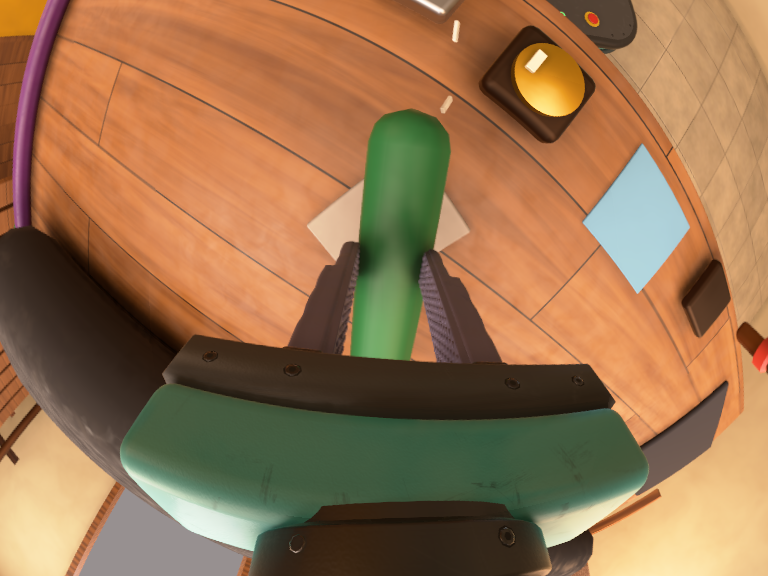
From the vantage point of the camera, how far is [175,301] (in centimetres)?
36.6

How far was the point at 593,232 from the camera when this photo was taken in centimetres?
25.7

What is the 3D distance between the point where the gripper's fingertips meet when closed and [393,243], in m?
0.026

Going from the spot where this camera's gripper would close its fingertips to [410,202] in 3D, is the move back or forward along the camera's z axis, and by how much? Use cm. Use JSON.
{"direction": "back", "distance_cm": 3.7}

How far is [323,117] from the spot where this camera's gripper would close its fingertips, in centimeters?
15.6

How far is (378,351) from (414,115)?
166 mm

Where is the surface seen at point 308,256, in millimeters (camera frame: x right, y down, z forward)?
(-80, -34, 311)

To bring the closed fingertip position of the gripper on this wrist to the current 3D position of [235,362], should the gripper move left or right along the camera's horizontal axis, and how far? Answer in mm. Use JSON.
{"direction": "left", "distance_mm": 43}

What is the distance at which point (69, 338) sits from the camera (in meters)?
0.244

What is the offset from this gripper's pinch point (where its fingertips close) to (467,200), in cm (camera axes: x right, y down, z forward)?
(7.4, -6.4, 5.8)

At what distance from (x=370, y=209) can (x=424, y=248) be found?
44mm

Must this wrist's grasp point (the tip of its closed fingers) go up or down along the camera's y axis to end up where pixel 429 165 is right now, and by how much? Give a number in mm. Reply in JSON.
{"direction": "up", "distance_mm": 52}

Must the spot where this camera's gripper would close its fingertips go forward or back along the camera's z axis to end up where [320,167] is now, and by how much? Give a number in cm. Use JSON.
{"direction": "forward", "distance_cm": 5.8}

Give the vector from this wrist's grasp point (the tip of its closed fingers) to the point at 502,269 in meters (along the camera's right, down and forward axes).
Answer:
(0.119, -0.001, 0.086)

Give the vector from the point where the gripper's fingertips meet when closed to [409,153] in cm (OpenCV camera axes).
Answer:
(1.0, -5.7, -5.2)

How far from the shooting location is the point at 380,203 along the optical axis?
17.3 centimetres

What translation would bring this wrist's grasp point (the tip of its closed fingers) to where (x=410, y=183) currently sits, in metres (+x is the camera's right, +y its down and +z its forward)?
(0.011, -0.042, -0.043)

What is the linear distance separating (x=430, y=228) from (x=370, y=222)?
3.9cm

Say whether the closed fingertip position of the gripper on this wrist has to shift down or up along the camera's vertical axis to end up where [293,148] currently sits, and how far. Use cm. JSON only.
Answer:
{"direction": "up", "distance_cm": 11.6}

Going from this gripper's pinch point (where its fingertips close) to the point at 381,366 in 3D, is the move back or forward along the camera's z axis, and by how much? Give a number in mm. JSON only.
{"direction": "back", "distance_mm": 131}
